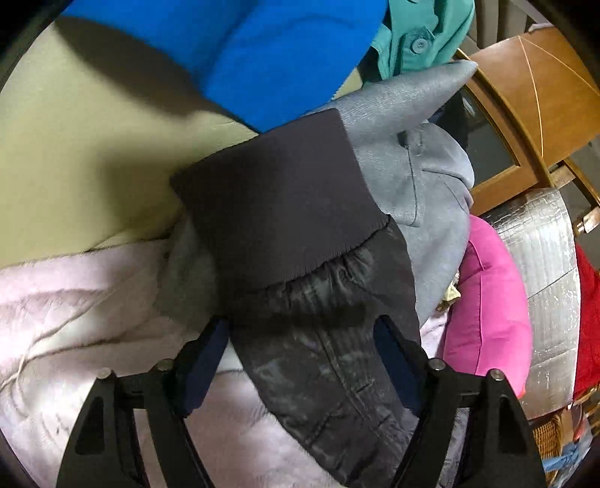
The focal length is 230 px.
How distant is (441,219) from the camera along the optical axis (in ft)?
0.771

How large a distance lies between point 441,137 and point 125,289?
0.395 metres

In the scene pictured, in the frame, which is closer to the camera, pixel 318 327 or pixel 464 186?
pixel 318 327

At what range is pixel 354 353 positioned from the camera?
125mm

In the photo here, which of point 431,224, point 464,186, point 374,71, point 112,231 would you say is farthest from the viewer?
point 464,186

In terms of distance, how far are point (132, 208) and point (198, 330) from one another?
7.9 cm

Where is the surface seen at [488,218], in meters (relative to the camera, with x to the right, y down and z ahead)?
(0.621, -0.127, 0.568)

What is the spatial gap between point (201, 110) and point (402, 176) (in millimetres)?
170

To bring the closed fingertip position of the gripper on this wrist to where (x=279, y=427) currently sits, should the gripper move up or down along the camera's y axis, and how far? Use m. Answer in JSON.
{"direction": "down", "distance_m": 0.087}

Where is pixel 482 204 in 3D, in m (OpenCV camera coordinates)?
(0.462, -0.133, 0.437)

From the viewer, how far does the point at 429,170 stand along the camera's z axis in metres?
0.222

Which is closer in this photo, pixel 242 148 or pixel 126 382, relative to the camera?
pixel 126 382

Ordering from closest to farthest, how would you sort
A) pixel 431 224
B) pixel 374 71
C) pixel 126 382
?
pixel 126 382 < pixel 374 71 < pixel 431 224

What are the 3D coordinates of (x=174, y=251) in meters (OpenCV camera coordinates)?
(-0.071, -0.003, 0.117)

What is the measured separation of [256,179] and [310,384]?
0.120 m

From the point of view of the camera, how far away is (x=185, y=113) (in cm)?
8.3

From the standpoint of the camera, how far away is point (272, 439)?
125 millimetres

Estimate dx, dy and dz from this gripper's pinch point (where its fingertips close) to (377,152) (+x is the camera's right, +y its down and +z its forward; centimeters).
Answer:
(6.3, -11.9, 3.6)

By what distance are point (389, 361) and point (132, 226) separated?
15.2 cm

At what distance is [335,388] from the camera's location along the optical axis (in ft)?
0.407

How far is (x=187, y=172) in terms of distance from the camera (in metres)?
0.107

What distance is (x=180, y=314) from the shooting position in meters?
0.116

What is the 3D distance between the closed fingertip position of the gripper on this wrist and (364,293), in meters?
0.040

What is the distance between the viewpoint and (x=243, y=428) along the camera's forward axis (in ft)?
0.382

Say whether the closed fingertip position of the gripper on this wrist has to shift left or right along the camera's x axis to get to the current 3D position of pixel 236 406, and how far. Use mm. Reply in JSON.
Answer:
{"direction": "left", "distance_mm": 41}

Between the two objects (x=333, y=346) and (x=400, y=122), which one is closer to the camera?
(x=333, y=346)

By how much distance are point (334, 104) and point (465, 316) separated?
0.290 metres
